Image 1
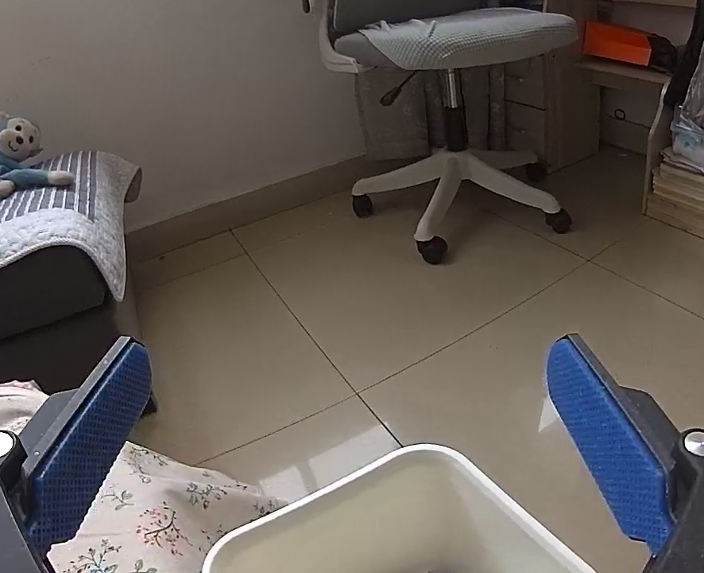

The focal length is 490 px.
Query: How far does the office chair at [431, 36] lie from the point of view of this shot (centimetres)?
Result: 77.6
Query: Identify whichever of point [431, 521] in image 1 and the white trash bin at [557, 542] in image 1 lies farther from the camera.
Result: point [431, 521] in image 1
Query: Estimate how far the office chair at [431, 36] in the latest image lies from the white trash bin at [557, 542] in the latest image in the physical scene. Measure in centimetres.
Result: 78.8
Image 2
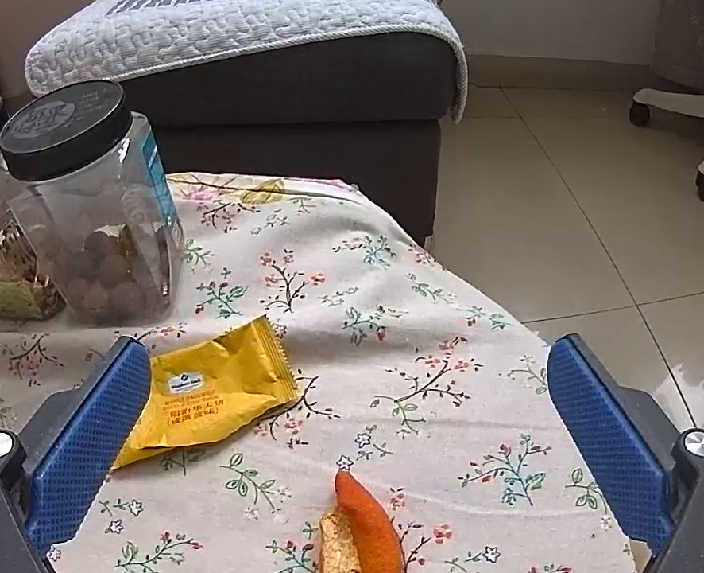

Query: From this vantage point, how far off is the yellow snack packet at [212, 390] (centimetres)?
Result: 30.1
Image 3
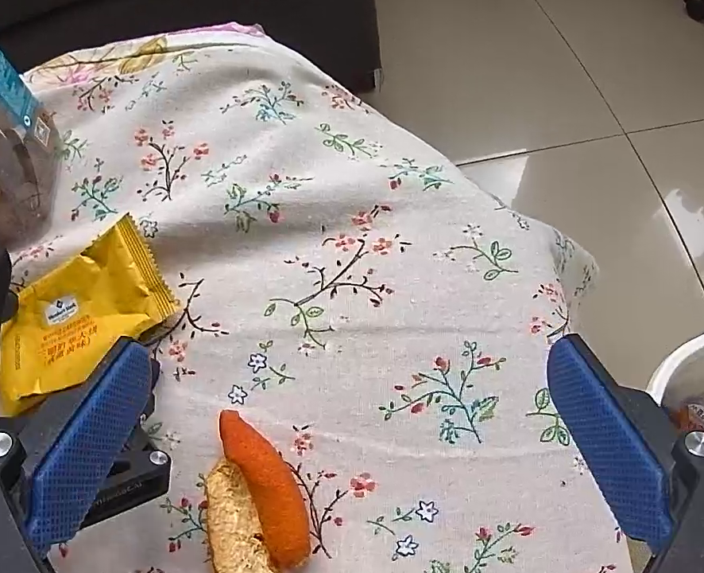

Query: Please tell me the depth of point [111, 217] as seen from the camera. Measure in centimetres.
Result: 26.3
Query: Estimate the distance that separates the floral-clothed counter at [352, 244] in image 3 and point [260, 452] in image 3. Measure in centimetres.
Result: 11.2
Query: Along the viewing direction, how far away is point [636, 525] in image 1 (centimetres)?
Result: 6.9
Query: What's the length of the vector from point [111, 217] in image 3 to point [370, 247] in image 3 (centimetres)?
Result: 15.3
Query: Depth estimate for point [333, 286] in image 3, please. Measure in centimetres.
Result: 23.7
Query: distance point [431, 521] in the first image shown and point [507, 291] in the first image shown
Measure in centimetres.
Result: 62.1
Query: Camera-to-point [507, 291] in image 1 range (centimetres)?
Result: 94.9
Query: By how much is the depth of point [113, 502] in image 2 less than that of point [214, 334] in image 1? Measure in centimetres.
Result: 72.8
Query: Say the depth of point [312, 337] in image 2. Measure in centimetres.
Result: 32.2
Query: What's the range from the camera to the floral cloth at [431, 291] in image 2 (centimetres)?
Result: 39.3
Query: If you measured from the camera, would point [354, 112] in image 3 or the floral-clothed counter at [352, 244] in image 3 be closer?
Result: floral-clothed counter at [352, 244] in image 3
